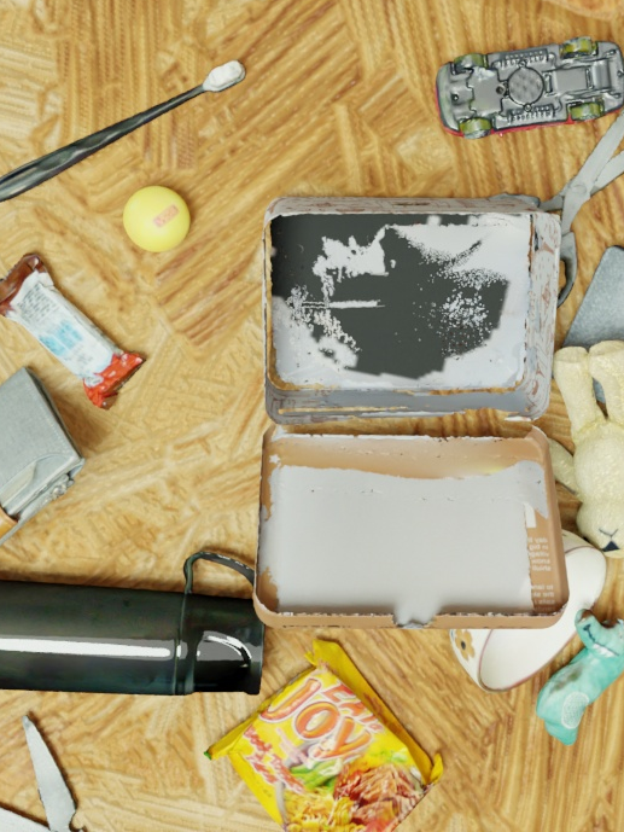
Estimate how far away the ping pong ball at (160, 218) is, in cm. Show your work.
Opposite edges: (122, 218), (191, 218)
True size ≈ 4.3 cm
Apparent size = 191 - 122 = 69 px
Focal length ≈ 1110 px
Distance = focal length · true size / apparent size = 1110 · 4.3 / 69 = 69.2 cm
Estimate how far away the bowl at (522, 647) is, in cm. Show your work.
Opposite edges: (468, 674), (603, 555)
True size ≈ 11.5 cm
Apparent size = √((603 - 468)² + (674 - 555)²) = 180 px
Distance = focal length · true size / apparent size = 1110 · 11.5 / 180 = 70.9 cm
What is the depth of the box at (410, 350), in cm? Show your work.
Opposite edges: (410, 197), (410, 628)
True size ≈ 25.8 cm
Apparent size = 628 - 197 = 431 px
Distance = focal length · true size / apparent size = 1110 · 25.8 / 431 = 66.4 cm
